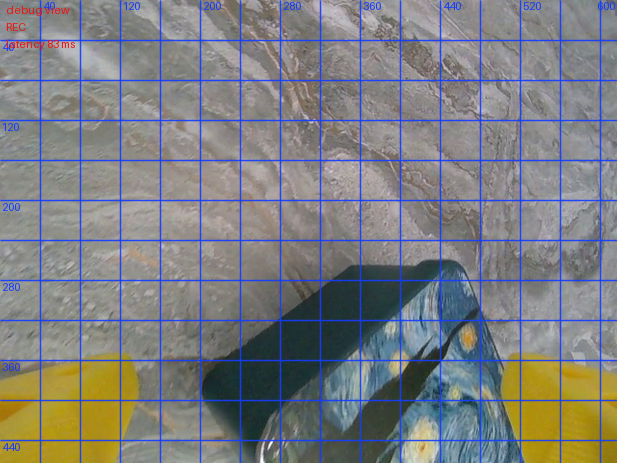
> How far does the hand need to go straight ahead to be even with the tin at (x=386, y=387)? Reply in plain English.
In the pointing direction, the distance still to close between the jaws and the tin at (x=386, y=387) is 4.5cm.
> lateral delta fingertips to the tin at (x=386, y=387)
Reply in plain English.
The lateral move that lines the hand up with the tin at (x=386, y=387) is 3.1cm to the right.
